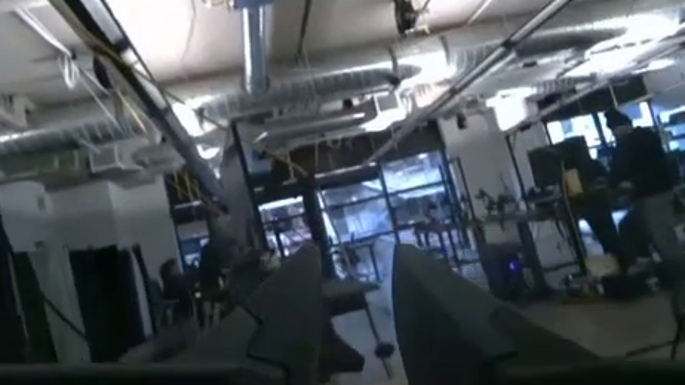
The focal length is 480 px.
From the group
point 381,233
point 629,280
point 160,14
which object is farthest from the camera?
point 381,233

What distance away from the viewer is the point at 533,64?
5225 millimetres

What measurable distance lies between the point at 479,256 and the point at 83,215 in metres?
4.304

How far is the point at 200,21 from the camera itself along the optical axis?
368.5 centimetres

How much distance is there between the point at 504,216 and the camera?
523.4cm

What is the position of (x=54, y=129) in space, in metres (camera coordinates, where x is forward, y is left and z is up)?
(4.509, 2.821, 0.616)

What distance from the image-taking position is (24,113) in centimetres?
438.2

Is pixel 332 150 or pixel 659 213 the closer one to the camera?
pixel 659 213

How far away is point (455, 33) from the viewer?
193.73 inches

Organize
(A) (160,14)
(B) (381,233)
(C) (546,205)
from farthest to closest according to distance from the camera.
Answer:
(B) (381,233) → (C) (546,205) → (A) (160,14)

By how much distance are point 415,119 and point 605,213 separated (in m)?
2.115

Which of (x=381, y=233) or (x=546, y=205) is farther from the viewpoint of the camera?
(x=381, y=233)

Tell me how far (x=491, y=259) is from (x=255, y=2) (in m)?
3.550

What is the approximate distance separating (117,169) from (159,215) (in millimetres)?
738

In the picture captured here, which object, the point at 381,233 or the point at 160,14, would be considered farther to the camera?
the point at 381,233

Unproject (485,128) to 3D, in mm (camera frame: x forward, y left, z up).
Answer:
(5426, -1582, 719)

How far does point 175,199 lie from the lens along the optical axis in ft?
16.836

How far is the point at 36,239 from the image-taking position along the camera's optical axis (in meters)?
4.923

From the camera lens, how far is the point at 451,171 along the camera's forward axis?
17.630 ft

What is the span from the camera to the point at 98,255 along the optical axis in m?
4.988

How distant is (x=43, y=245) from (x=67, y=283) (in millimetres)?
495

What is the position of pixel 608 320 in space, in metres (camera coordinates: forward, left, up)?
(3.749, -2.002, -0.965)

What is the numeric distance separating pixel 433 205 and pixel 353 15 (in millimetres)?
2208
